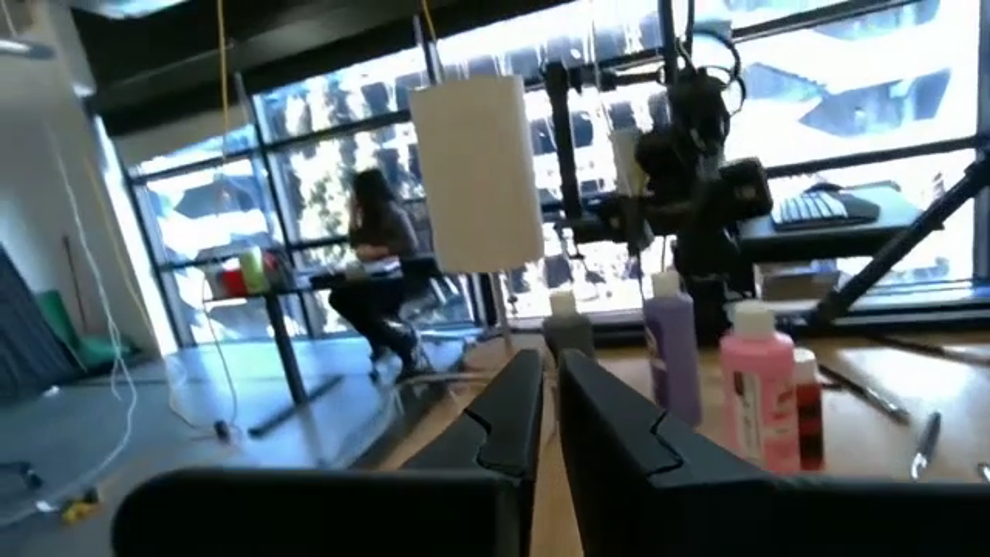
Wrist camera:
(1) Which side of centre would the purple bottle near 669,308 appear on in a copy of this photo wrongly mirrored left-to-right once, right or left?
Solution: left
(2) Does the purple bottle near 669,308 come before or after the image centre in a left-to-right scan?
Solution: after
